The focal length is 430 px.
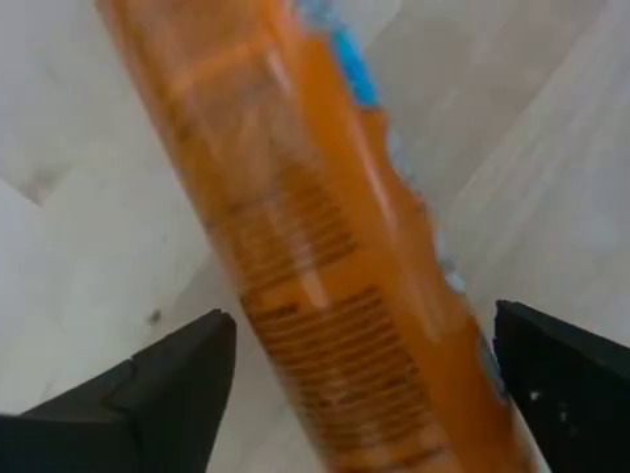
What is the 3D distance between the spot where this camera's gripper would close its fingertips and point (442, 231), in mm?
30

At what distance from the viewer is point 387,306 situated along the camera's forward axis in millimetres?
70

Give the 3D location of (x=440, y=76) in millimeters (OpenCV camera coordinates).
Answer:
(32, -41, 109)

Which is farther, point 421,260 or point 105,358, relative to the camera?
point 105,358

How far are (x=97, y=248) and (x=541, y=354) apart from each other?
105 mm

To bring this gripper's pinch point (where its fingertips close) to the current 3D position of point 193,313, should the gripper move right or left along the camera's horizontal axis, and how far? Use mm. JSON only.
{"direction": "left", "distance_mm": 43}

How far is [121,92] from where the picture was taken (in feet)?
0.350

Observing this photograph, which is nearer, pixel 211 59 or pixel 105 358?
pixel 211 59

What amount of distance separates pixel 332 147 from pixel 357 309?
0.027m

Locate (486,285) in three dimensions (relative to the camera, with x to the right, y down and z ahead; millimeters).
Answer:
(45, 13, 111)

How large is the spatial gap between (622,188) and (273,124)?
9.9cm

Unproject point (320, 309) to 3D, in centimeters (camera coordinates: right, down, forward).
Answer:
(0.1, 1.2, 7.1)

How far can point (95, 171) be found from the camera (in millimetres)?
107

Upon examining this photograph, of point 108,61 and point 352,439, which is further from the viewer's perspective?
point 108,61

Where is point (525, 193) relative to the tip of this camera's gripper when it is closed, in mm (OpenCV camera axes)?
(43, -31, 1)

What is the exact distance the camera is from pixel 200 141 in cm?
7.3

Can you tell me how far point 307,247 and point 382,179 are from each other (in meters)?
0.017

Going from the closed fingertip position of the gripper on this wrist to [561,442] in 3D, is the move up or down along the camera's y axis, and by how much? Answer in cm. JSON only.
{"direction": "down", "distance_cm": 1.9}

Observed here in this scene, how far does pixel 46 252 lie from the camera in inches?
4.25

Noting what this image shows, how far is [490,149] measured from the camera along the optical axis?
0.110 metres

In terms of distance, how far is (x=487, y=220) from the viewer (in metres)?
0.111

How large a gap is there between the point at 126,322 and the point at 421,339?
0.077m

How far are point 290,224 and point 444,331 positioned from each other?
32 millimetres

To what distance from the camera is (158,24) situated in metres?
0.071

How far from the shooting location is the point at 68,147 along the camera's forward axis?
10.7cm
